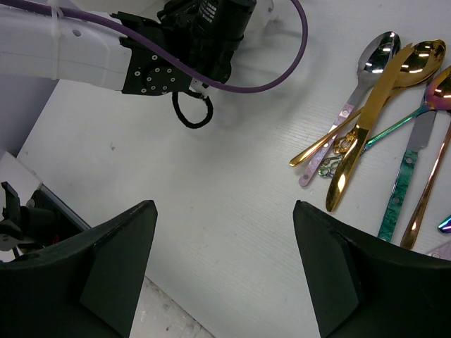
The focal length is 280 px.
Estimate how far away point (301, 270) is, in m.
0.318
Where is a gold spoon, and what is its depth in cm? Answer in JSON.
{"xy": [421, 65], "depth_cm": 30.3}
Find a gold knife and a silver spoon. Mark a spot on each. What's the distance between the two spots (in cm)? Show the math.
Gold knife: pixel (382, 88), depth ≈ 31.9 cm
Silver spoon: pixel (379, 52), depth ≈ 32.7 cm
Difference in the image plane ≈ 4.5 cm
Depth difference = 32.7 - 31.9 = 0.8 cm
Distance = √(difference in the image plane² + depth difference²) = √(4.5² + 0.8²) = 4.6 cm
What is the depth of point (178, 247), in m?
0.396
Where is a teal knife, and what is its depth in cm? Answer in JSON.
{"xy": [423, 126], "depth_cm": 30.2}
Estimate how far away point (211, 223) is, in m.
0.384
